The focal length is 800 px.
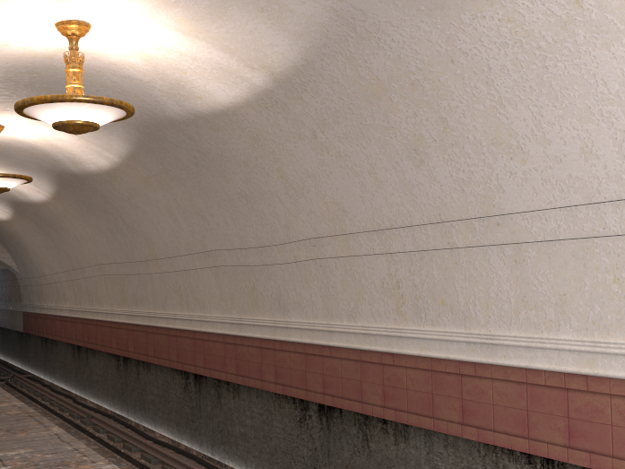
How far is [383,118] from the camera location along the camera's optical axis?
672 centimetres

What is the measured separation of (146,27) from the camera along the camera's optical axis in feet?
23.0

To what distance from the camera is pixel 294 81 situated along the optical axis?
279 inches

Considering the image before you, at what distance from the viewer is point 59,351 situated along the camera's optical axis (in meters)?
21.4

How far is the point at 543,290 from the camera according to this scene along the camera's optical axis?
6009mm

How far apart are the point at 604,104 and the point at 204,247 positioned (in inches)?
290

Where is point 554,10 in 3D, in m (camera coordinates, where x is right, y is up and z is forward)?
(1.44, 1.33, 4.79)

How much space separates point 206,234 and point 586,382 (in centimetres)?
663

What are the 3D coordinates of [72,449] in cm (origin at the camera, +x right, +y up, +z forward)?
(-255, -228, 833)

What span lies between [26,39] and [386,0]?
11.7 ft

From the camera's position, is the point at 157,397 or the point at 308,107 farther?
the point at 157,397

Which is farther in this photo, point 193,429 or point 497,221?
point 193,429

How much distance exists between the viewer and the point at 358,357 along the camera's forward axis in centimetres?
833

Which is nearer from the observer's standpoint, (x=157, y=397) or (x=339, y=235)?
(x=339, y=235)

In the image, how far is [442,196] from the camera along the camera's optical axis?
671 centimetres

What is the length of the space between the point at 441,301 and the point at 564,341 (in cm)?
143

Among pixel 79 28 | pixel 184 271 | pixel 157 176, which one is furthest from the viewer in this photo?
pixel 184 271

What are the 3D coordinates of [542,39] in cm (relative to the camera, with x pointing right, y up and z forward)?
(143, 121, 502)

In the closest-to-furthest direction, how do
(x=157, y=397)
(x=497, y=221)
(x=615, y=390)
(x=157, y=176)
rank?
(x=615, y=390)
(x=497, y=221)
(x=157, y=176)
(x=157, y=397)

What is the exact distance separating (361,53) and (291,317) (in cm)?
419

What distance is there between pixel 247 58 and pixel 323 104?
777 mm

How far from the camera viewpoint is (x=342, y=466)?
28.8 feet

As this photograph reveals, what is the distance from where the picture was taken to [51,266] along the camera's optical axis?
2066cm
